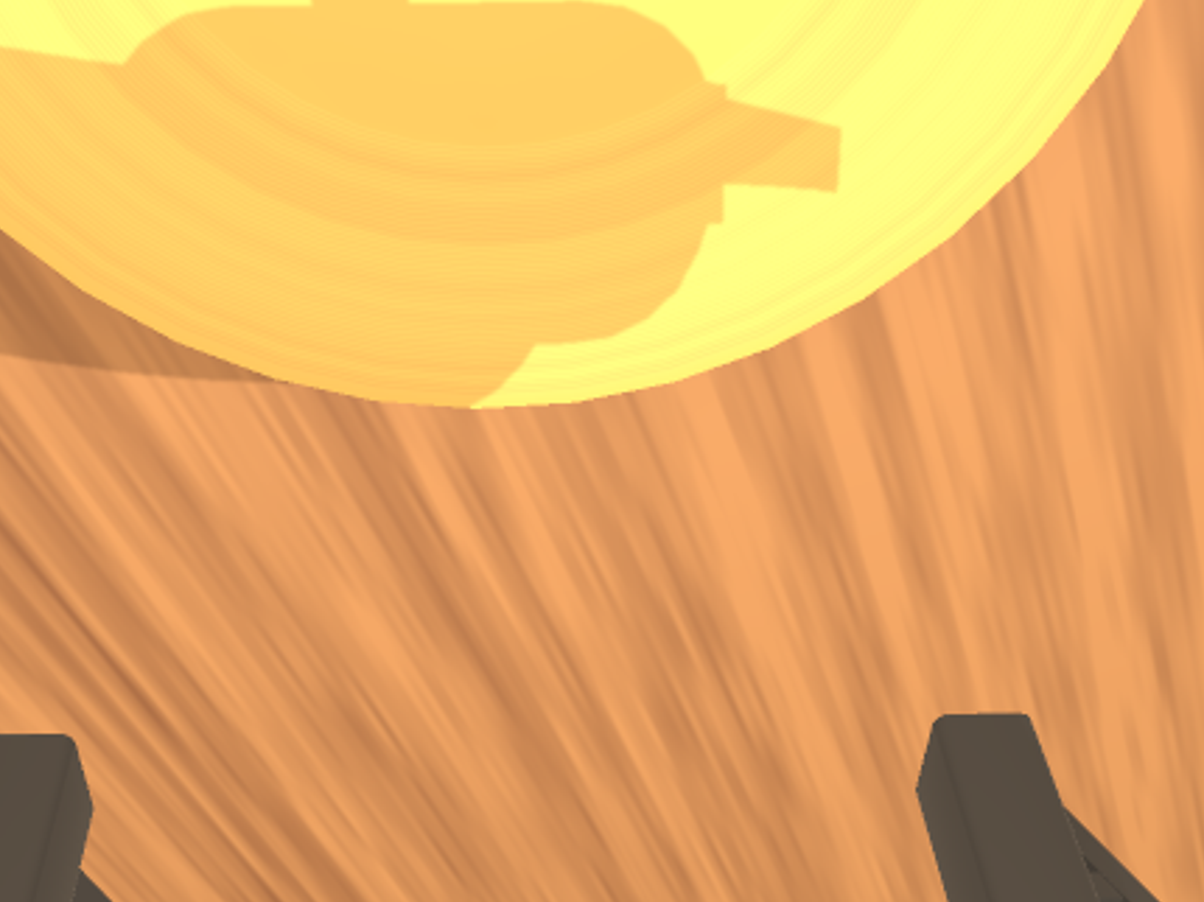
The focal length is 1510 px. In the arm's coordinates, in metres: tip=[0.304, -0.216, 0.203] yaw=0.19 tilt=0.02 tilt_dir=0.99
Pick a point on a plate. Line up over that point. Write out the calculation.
Plate: pixel (477, 23)
Where the gripper would land: (471, 41)
Gap right in the image ≈ 0.002 m
Gap up in the image ≈ 0.003 m
Image right, in the arm's axes = (cos(yaw), sin(yaw)) = (cos(0.19), sin(0.19)) = (0.982, 0.189)
Image up, in the arm's axes = (-sin(yaw), cos(yaw)) = (-0.189, 0.982)
Move = gap right · image right + gap up · image up = 0.002 · (0.982, 0.189) + 0.003 · (-0.189, 0.982) = (0.001, 0.003) m
New position = tip + move = (0.304, -0.216) + (0.001, 0.003) = (0.305, -0.213) m
Distance to move = √(0.001² + 0.003²) = 0.003 m
Already lined up (within 0.02 m)? 0.003 < 0.02, so yes
